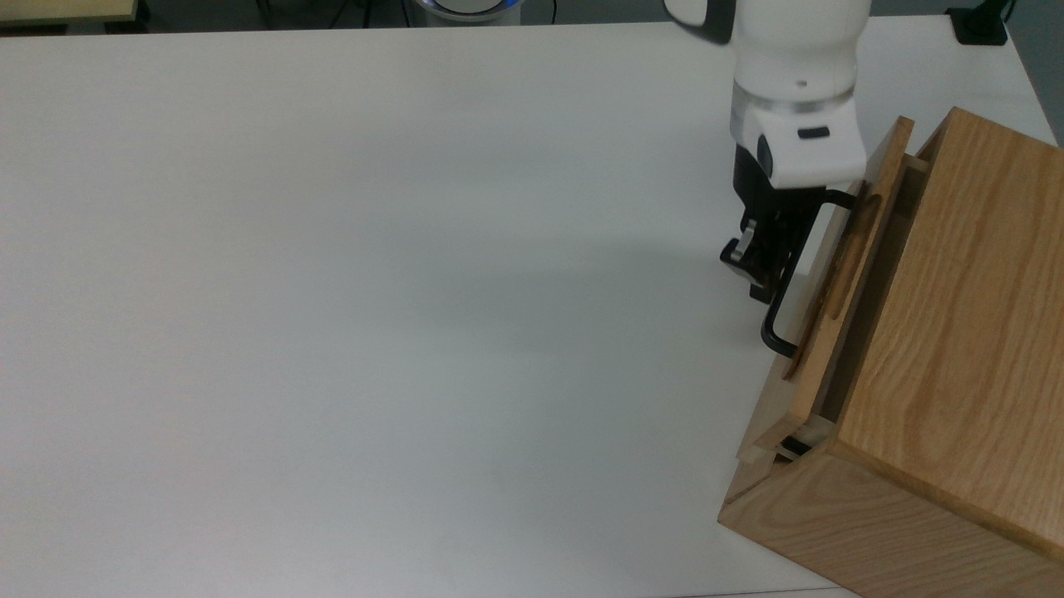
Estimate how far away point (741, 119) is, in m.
0.56
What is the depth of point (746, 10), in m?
0.51
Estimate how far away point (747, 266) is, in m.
0.62
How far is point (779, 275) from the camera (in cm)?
68.9
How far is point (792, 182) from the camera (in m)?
0.52
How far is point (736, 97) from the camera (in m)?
0.57
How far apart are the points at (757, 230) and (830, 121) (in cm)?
11.6
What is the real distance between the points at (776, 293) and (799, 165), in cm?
21.4
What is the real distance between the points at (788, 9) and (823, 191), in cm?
16.9
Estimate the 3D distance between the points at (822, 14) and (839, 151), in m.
0.09
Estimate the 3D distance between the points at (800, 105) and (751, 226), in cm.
12.2
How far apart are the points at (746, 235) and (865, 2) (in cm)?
20.0
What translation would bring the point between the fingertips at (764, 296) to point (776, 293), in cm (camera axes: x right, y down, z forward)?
0.9, -0.2, -1.0
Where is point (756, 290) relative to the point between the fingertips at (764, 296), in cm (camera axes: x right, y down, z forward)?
-1.3, -0.5, -1.5
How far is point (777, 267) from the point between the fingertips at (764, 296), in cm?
4.9
